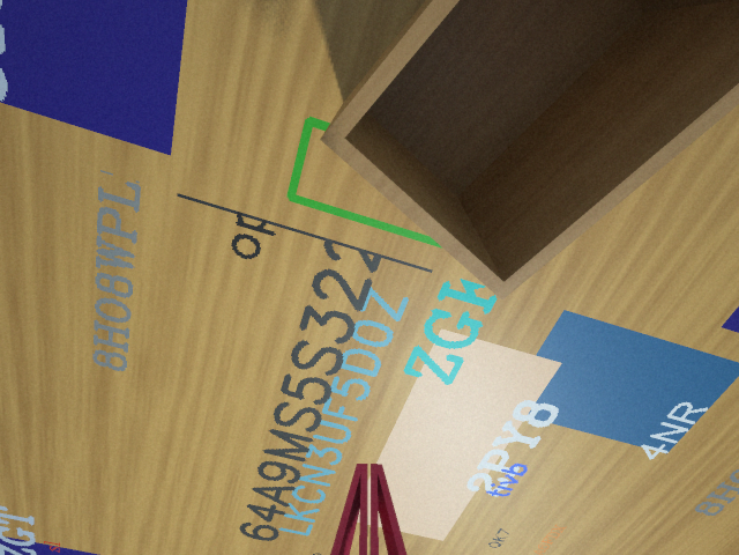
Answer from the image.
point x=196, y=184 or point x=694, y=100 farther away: Point x=196, y=184.
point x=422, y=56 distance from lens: 162 mm.
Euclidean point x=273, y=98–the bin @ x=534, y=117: 103 mm.
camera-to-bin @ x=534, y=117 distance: 171 mm.
